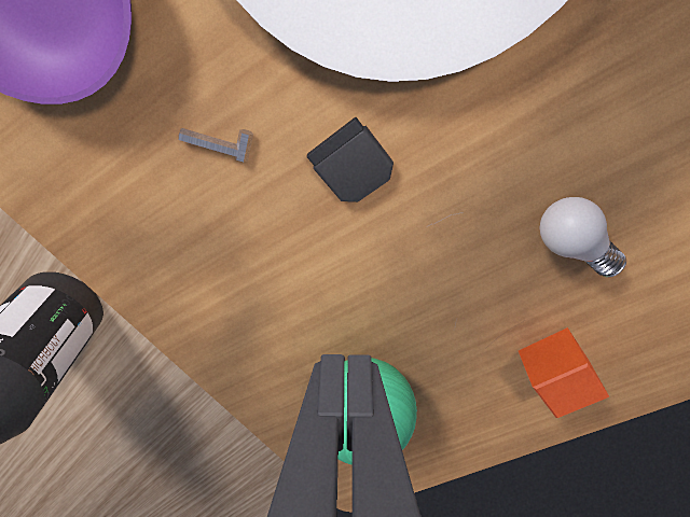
What is the depth value of the bulb @ column 581, row 235 in centimetres? Answer: Approx. 24.2 cm.
How far away does pixel column 670, row 56 sit from the point where this was shot in centimetres? Answer: Approx. 22.6 cm.
how far is the bottle @ column 41, row 344 from the hex key @ column 220, row 144 in real life
Give it in centimetres. Answer: Approx. 14.4 cm.
Tell me the distance between the camera and the plug @ column 352, row 162. Give it in centimetres. Answer: Approx. 24.8 cm.
